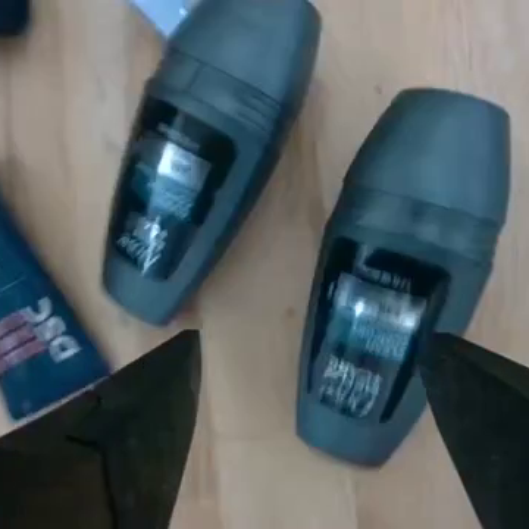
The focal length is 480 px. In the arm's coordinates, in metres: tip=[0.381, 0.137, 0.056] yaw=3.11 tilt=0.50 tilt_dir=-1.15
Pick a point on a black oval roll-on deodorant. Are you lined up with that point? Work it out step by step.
Black oval roll-on deodorant: at (419, 213)
Where the gripper would land: (321, 341)
Error right in the picture ≈ 0.026 m
Error up in the picture ≈ 0.033 m
Picture right, in the arm's axes = (cos(yaw), sin(yaw)) = (cos(3.11), sin(3.11)) = (-1.000, 0.032)
Picture up, in the arm's axes = (-sin(yaw), cos(yaw)) = (-0.032, -1.000)
Move = error right · picture right + error up · picture up = 0.026 · (-1.000, 0.032) + 0.033 · (-0.032, -1.000) = (-0.027, -0.032) m
Goal = tip + move = (0.381, 0.137) + (-0.027, -0.032) = (0.354, 0.105) m
Length of the move = √((-0.027)² + (-0.032)²) = 0.042 m
Lined up (within 0.02 m)? 0.042 ≥ 0.02, so no
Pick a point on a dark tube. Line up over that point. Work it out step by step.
Dark tube: at (44, 360)
Where the gripper would land: (321, 341)
Error right in the picture ≈ -0.102 m
Error up in the picture ≈ -0.010 m
Picture right, in the arm's axes = (cos(yaw), sin(yaw)) = (cos(3.11), sin(3.11)) = (-1.000, 0.032)
Picture up, in the arm's axes = (-sin(yaw), cos(yaw)) = (-0.032, -1.000)
Move = error right · picture right + error up · picture up = -0.102 · (-1.000, 0.032) + (-0.010) · (-0.032, -1.000) = (0.102, 0.007) m
Goal = tip + move = (0.381, 0.137) + (0.102, 0.007) = (0.483, 0.144) m
Length of the move = √(0.102² + 0.007²) = 0.102 m
Lined up already (within 0.02 m)? 0.102 ≥ 0.02, so no
